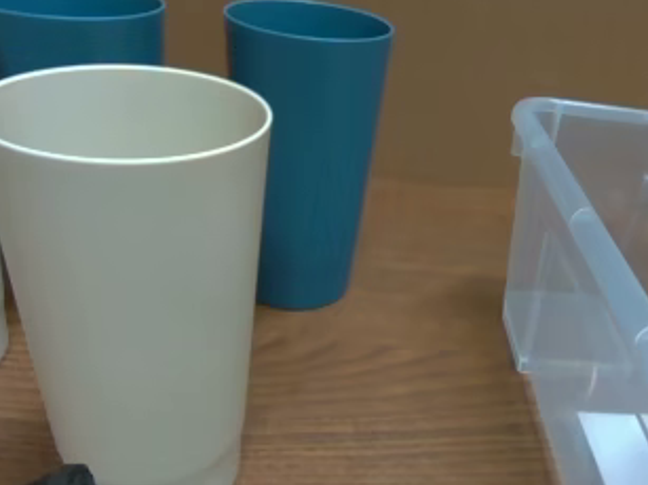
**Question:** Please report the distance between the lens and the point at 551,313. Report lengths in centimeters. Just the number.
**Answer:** 33.3

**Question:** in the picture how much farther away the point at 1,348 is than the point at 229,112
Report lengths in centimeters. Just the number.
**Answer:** 11.6

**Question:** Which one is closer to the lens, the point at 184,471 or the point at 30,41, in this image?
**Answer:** point at 184,471

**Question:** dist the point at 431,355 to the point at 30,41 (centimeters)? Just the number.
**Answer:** 25.3

